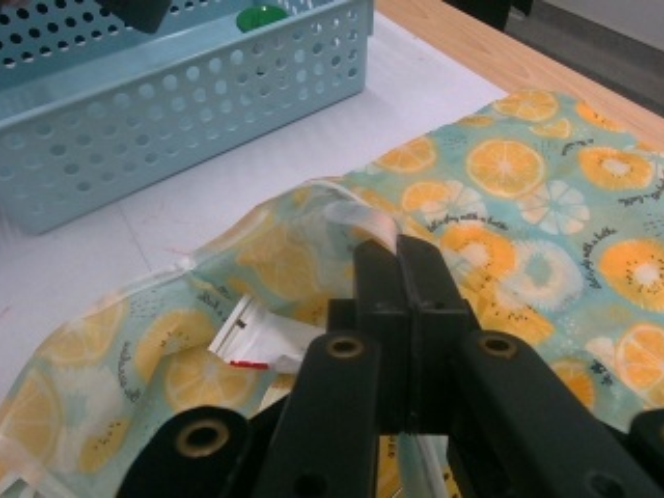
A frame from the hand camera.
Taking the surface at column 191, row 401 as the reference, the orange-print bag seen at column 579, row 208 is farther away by 5 cm.
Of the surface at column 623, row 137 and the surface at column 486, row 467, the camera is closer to the surface at column 486, row 467.
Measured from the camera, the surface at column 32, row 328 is 26 cm away.
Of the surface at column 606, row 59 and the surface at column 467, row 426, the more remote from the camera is the surface at column 606, row 59.
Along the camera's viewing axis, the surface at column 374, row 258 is 11 cm out.
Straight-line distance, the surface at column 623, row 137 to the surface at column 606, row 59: 159 cm.
